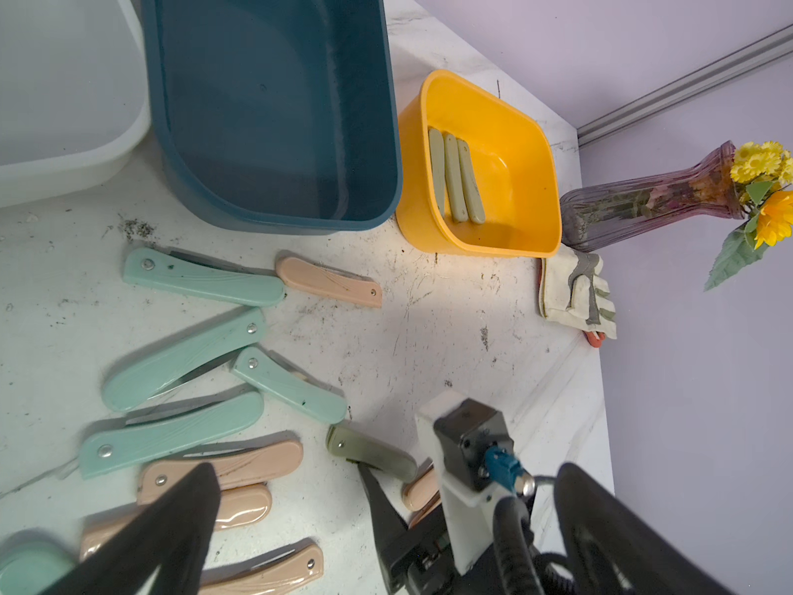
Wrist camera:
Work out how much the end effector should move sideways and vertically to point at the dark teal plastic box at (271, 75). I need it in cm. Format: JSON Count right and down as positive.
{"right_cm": -9.8, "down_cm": -11.4}

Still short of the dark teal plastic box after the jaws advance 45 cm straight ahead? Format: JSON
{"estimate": false}

